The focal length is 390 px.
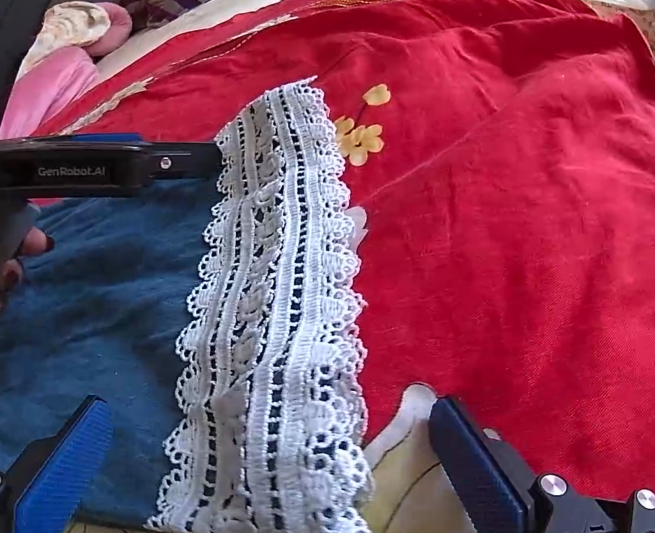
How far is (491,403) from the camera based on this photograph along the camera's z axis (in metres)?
0.104

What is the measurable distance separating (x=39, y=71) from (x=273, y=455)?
1.164 m

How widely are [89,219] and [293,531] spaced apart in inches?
8.73

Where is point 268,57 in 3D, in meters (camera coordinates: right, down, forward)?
(-0.053, -0.212, 0.357)

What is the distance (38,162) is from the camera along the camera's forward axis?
11.3 cm

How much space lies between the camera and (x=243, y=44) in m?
0.409

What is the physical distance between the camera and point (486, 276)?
13.0 cm

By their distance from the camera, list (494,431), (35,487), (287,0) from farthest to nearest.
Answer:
1. (287,0)
2. (494,431)
3. (35,487)

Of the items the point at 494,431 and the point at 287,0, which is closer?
the point at 494,431

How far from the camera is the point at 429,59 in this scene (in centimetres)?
22.2

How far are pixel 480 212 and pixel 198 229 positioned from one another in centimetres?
12.6

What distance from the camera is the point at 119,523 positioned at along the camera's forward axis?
102 mm

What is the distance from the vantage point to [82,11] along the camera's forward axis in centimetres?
105.7

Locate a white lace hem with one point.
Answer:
(274, 307)

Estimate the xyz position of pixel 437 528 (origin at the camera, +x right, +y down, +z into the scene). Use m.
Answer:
(0.032, 0.068, 0.086)

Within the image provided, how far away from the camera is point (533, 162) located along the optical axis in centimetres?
15.5

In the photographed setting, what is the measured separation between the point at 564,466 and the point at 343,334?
7.9 cm

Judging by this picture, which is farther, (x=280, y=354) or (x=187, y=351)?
(x=187, y=351)
